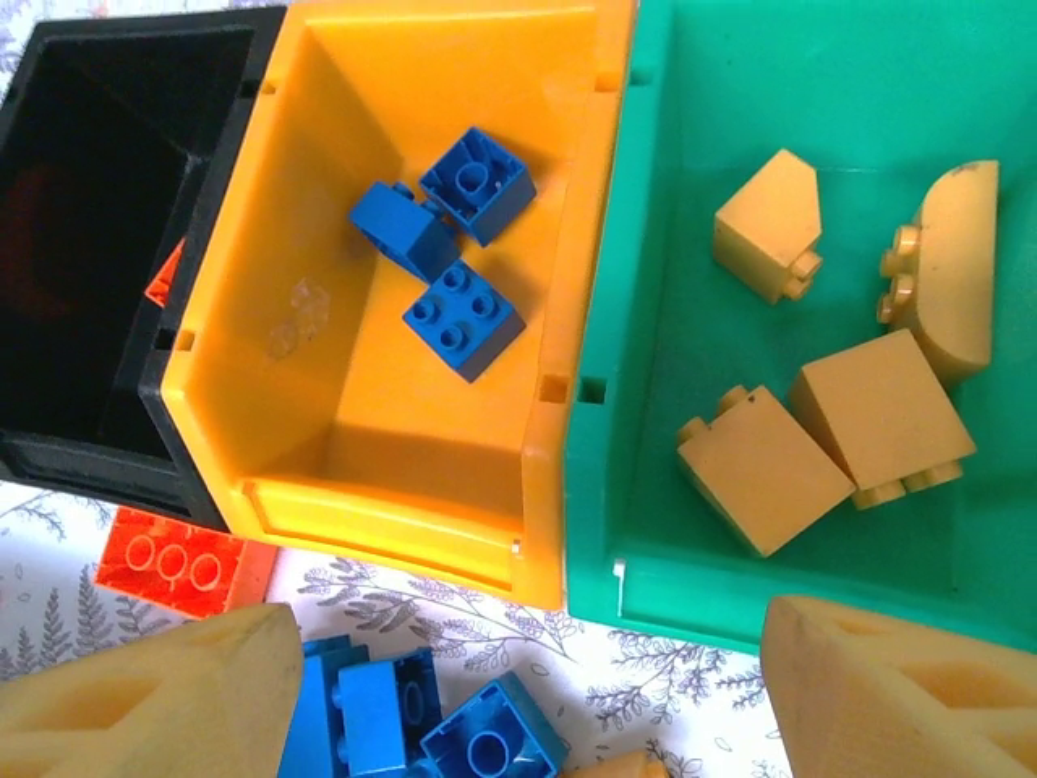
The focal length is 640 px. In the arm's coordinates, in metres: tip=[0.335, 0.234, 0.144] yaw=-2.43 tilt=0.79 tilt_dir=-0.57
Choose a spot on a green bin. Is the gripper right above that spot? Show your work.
Green bin: pixel (891, 93)
Where the gripper would land: (614, 611)
Error right in the picture ≈ 0.092 m
Error up in the picture ≈ 0.144 m
Picture right, in the arm's axes = (cos(yaw), sin(yaw)) = (cos(-2.43), sin(-2.43)) = (-0.757, -0.653)
Picture up, in the arm's axes = (-sin(yaw), cos(yaw)) = (0.653, -0.757)
Move = error right · picture right + error up · picture up = 0.092 · (-0.757, -0.653) + 0.144 · (0.653, -0.757) = (0.024, -0.169) m
Target = tip + move = (0.335, 0.234) + (0.024, -0.169) = (0.359, 0.065) m
Distance to move = √(0.024² + (-0.169)²) = 0.171 m
Lined up (within 0.02 m)? 0.171 ≥ 0.02, so no
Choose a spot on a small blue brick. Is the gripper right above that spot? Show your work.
Small blue brick: pixel (480, 182)
Where the gripper would land: (614, 611)
Error right in the picture ≈ -0.046 m
Error up in the picture ≈ 0.158 m
Picture right, in the arm's axes = (cos(yaw), sin(yaw)) = (cos(-2.43), sin(-2.43)) = (-0.757, -0.653)
Picture up, in the arm's axes = (-sin(yaw), cos(yaw)) = (0.653, -0.757)
Move = error right · picture right + error up · picture up = -0.046 · (-0.757, -0.653) + 0.158 · (0.653, -0.757) = (0.138, -0.090) m
Target = tip + move = (0.335, 0.234) + (0.138, -0.090) = (0.473, 0.144) m
Distance to move = √(0.138² + (-0.090)²) = 0.165 m
Lined up (within 0.02 m)? 0.165 ≥ 0.02, so no
